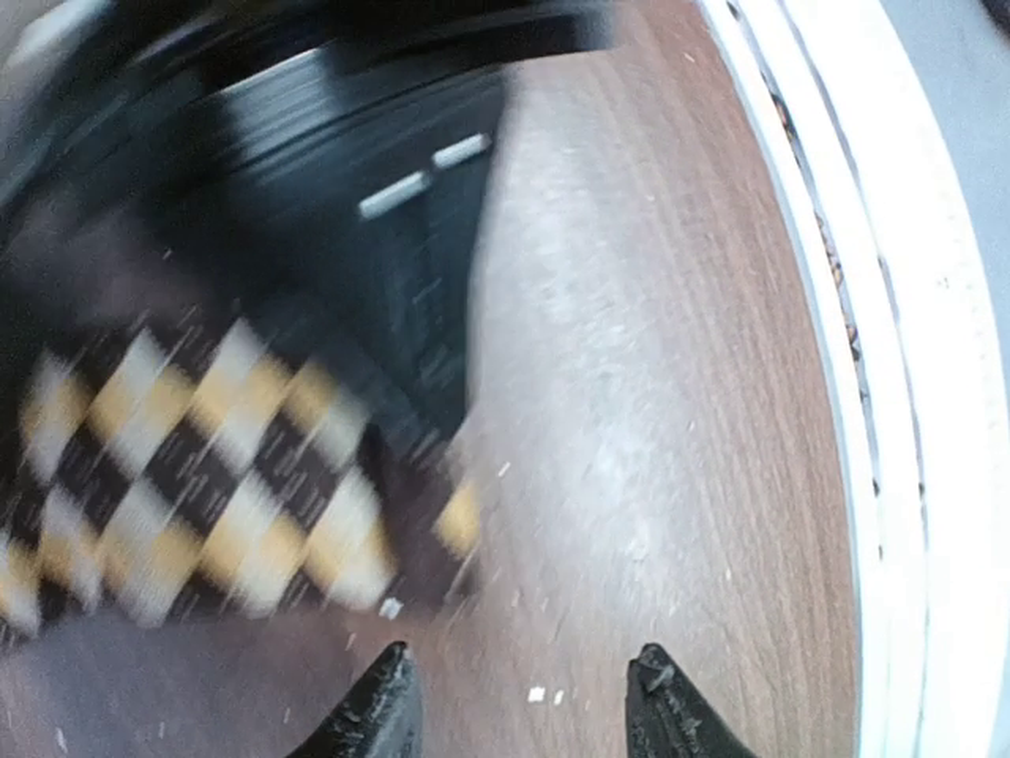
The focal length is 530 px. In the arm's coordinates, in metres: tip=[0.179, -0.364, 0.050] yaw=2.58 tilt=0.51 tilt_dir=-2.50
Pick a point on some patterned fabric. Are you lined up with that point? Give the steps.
Patterned fabric: at (201, 474)
Spot straight below the gripper: (492, 598)
Gap right in the picture ≈ -0.075 m
Gap up in the picture ≈ 0.034 m
Picture right, in the arm's axes = (cos(yaw), sin(yaw)) = (cos(2.58), sin(2.58)) = (-0.846, 0.533)
Picture up, in the arm's axes = (-sin(yaw), cos(yaw)) = (-0.533, -0.846)
Move = gap right · picture right + gap up · picture up = -0.075 · (-0.846, 0.533) + 0.034 · (-0.533, -0.846) = (0.045, -0.069) m
New position = tip + move = (0.179, -0.364) + (0.045, -0.069) = (0.224, -0.433) m
Length of the move = √(0.045² + (-0.069)²) = 0.082 m
Lined up (within 0.02 m)? 0.082 ≥ 0.02, so no
